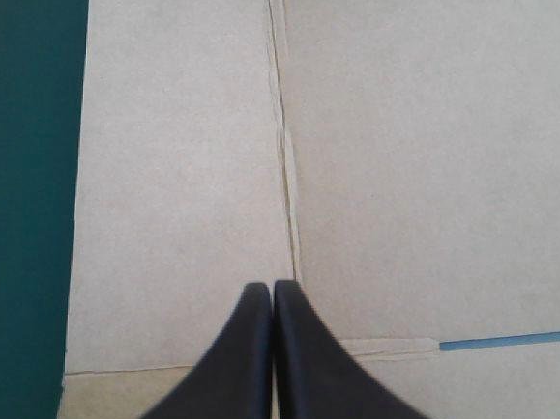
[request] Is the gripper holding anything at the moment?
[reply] Nothing that can be seen.
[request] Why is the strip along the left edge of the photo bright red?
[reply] It's dark teal, not red.
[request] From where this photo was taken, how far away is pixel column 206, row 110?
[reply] About 275 millimetres.
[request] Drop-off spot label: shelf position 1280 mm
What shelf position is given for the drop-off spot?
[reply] The drop-off spot is at shelf position 1280 mm.
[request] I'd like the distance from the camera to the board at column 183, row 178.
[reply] About 265 millimetres.
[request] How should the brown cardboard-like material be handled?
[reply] Handle it gently along its edges so it doesn't bend or tear.
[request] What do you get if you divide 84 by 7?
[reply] Dividing 84 by 7 gives 12.
